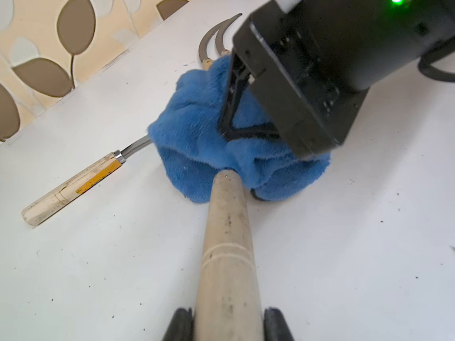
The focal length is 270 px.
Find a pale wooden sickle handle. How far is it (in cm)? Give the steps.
Location: (52, 202)
Endpoints: (25, 220), (121, 156)
Span in pixels = √((121 - 25)² + (220 - 156)²) = 115 px
Real span ≈ 14.4 cm
Distance from the camera = focal length · real span / span in pixels = 270 · 14.4 / 115 = 33.8 cm
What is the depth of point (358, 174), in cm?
25.6
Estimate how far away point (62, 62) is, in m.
0.55
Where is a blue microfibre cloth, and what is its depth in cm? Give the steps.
Location: (193, 149)
Endpoints: (174, 94), (282, 199)
Span in pixels = √((282 - 174)² + (199 - 94)²) = 151 px
Real span ≈ 13.1 cm
Distance from the camera = focal length · real span / span in pixels = 270 · 13.1 / 151 = 23.4 cm
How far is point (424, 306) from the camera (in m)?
0.18
